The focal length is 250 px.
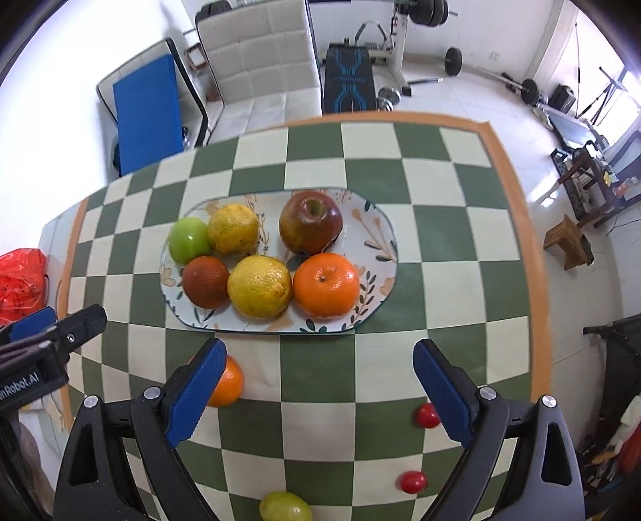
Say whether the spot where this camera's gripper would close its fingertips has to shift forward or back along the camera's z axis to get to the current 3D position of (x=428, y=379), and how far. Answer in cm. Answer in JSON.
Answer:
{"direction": "back", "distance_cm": 3.7}

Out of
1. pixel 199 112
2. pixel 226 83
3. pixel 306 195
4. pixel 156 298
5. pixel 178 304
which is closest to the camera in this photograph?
pixel 306 195

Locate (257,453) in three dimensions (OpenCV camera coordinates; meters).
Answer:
(-0.071, 0.209, 0.222)

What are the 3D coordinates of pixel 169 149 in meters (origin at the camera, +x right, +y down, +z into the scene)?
(-0.526, -0.429, 0.675)

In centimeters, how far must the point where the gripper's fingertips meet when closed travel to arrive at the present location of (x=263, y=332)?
11.6

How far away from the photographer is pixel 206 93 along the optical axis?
1.37 m

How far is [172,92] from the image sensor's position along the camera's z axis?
0.57m

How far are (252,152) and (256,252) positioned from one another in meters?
0.16

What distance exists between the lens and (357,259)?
260 millimetres

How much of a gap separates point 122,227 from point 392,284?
0.42 m

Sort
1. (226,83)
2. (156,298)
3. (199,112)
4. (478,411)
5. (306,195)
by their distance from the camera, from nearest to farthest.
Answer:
(478,411)
(306,195)
(156,298)
(226,83)
(199,112)

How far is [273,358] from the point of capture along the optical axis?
0.819 ft

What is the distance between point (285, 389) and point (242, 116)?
90.0 centimetres

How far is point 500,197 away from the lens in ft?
0.89

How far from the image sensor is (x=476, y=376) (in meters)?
0.22

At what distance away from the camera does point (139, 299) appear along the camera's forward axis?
0.28 metres

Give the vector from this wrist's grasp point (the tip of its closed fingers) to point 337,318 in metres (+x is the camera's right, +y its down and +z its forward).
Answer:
(0.017, 0.008, 0.104)

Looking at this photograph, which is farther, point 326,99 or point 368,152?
point 326,99

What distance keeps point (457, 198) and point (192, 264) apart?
0.32 m

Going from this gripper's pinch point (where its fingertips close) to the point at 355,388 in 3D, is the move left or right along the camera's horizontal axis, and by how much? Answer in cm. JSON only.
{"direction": "right", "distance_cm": 3.7}

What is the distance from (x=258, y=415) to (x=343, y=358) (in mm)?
116

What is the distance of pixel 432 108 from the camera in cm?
121.6

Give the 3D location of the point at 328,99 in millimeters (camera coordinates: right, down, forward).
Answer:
(54, -929, 1102)

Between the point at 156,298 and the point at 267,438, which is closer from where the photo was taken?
the point at 267,438

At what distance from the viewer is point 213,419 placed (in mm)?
235

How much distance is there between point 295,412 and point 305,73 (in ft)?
3.24

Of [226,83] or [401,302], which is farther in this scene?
[226,83]
